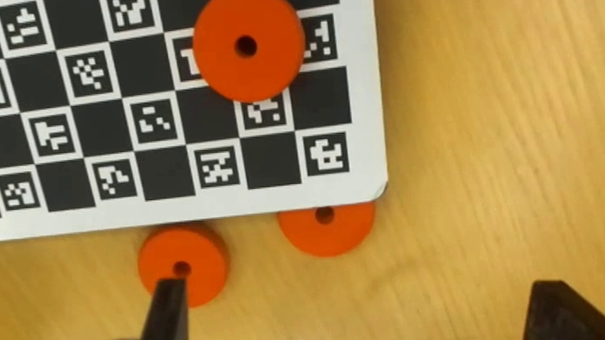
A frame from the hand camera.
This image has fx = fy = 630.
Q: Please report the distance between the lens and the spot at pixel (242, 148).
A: Around 23.0 cm.
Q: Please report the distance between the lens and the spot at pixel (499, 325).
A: Around 27.4 cm.
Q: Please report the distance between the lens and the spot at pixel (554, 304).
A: Around 15.2 cm.
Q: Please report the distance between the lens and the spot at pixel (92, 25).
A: Around 21.9 cm.
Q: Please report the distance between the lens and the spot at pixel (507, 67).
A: Around 24.2 cm.
